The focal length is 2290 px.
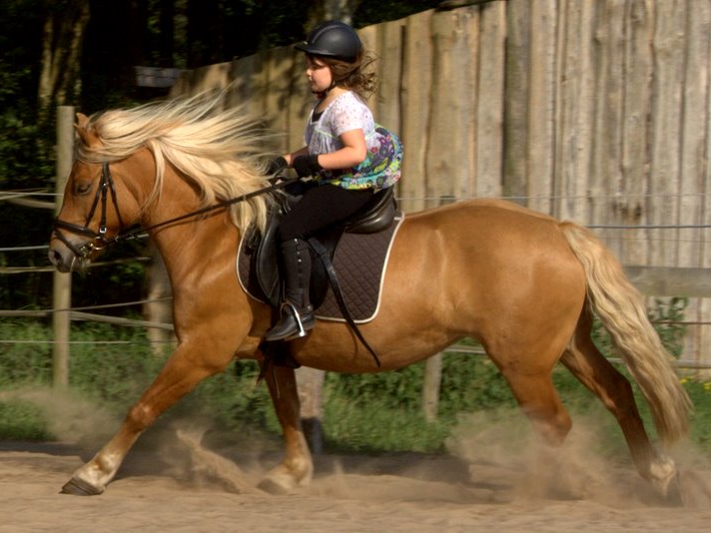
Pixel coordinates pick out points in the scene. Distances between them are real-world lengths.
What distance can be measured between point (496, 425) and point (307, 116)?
3239 mm

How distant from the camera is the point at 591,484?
1253 centimetres

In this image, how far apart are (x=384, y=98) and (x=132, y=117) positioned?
4.69 m

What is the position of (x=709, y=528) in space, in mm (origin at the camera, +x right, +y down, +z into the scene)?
(1696, 1256, 10997)

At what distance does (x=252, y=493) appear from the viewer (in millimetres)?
13061

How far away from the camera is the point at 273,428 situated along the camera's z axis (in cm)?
1623

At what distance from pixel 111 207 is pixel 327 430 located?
3921 millimetres

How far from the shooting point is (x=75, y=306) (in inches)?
868

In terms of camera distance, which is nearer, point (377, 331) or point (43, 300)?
point (377, 331)

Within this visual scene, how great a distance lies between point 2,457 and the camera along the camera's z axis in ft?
47.6

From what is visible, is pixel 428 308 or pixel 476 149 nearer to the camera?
pixel 428 308

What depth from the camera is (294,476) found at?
43.8 ft

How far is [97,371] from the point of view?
17745mm

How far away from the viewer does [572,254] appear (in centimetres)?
1223

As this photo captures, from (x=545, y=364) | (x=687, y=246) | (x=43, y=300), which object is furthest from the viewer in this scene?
(x=43, y=300)

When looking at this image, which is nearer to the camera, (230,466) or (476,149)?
(230,466)

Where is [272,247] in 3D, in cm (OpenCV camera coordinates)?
(-45, -10, 1235)

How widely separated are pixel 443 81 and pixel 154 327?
10.0 ft

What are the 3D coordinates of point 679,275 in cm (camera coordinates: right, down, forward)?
(217, 6, 1540)

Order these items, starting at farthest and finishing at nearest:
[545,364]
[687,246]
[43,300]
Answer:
[43,300]
[687,246]
[545,364]

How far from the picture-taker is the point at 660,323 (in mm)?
16537

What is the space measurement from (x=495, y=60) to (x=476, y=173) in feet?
2.76

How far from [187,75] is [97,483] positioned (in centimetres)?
708
